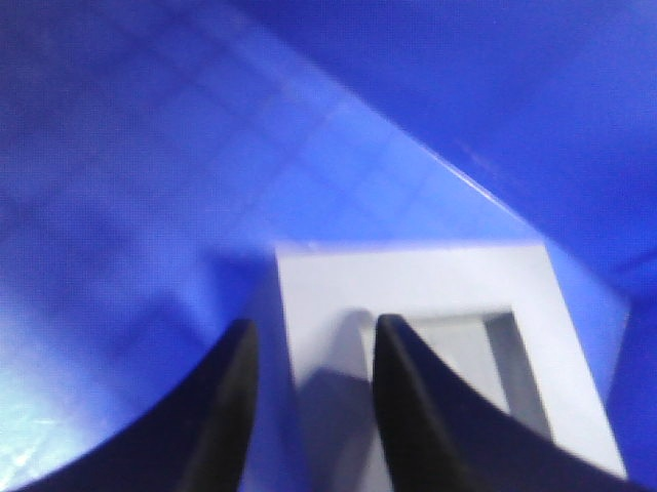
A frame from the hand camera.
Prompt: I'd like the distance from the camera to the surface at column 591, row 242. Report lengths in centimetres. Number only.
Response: 27.5

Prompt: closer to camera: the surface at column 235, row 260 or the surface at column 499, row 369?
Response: surface at column 499, row 369

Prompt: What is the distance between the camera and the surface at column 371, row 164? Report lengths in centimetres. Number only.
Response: 26.0

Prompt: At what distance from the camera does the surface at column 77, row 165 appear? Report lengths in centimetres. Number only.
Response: 22.9

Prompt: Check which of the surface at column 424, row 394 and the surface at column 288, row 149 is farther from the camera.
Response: surface at column 288, row 149

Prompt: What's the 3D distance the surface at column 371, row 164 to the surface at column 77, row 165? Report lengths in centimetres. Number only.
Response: 13.9

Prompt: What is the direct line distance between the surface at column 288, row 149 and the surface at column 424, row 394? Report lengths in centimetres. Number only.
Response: 19.6

